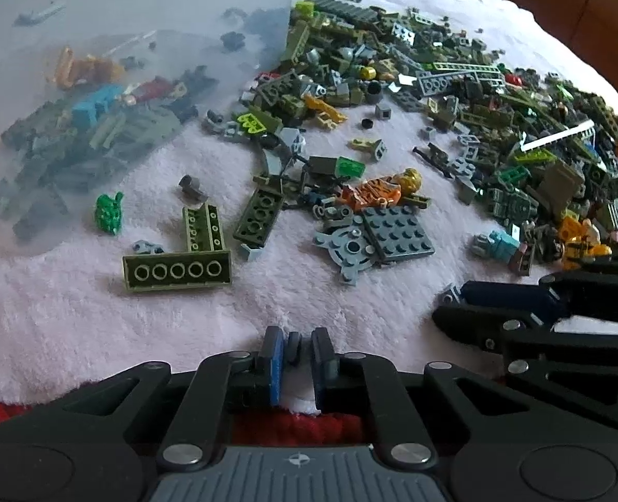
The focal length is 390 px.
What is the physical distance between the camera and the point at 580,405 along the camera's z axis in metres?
0.084

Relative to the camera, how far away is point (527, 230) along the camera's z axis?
213 millimetres

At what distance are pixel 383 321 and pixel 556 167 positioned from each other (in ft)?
0.529

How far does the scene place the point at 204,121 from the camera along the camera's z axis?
233mm

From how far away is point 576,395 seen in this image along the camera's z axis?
89 millimetres

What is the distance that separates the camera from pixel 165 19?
0.159 meters

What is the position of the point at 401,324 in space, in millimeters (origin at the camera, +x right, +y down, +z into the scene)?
(42, 34, 172)

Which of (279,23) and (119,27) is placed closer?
(119,27)

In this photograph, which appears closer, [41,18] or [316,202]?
[41,18]

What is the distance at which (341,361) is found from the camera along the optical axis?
11.3 centimetres

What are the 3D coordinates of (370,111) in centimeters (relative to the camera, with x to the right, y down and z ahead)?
(4.4, -9.9, 26.1)

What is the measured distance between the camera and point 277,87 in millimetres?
242

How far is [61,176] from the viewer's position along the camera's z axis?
0.527ft

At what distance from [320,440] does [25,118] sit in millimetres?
178

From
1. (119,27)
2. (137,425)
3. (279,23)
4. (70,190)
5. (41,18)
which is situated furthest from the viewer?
(279,23)

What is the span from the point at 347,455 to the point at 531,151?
0.816 feet

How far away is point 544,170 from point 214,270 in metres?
0.217
